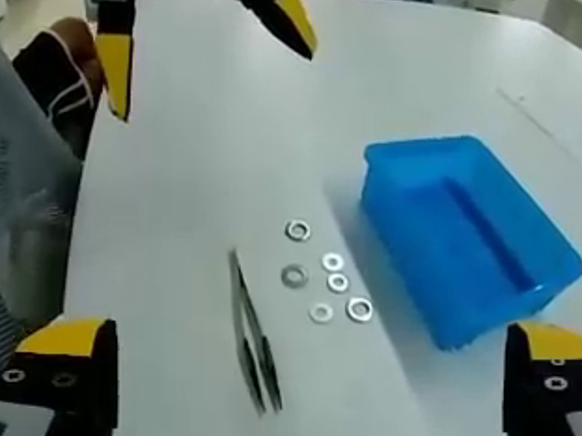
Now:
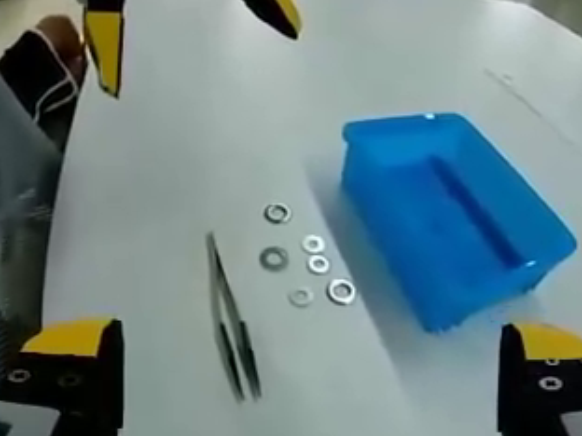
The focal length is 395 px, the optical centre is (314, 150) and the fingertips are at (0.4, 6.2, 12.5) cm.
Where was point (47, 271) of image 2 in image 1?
[67, 283]
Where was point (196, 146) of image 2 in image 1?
[216, 161]
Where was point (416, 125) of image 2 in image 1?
[433, 147]
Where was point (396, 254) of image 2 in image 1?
[414, 275]
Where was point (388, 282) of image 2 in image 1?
[405, 301]
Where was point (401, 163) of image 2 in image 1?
[419, 184]
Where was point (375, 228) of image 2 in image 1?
[395, 250]
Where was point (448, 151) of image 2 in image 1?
[463, 174]
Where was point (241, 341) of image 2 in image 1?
[263, 356]
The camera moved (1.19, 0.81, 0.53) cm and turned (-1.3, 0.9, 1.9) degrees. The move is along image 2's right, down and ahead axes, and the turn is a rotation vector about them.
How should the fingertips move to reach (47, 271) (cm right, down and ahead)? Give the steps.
Same point in image 1: (67, 283)
Lens distortion: too large to triangulate
Depth ≈ 21.9 cm
Right of the camera ≈ -18.5 cm
Down from the camera ≈ 8.4 cm
Offset = (right, down, depth) − fingertips = (-18.5, 8.4, 21.9) − (0.4, 6.2, 12.5) = (-18.9, 2.2, 9.4) cm
Between the fingers? no
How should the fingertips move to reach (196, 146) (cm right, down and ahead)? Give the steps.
Same point in image 1: (216, 161)
Lens distortion: too large to triangulate
Depth ≈ 34.7 cm
Right of the camera ≈ -10.7 cm
Down from the camera ≈ -0.4 cm
Offset = (right, down, depth) − fingertips = (-10.7, -0.4, 34.7) − (0.4, 6.2, 12.5) = (-11.1, -6.6, 22.2) cm
Between the fingers? no
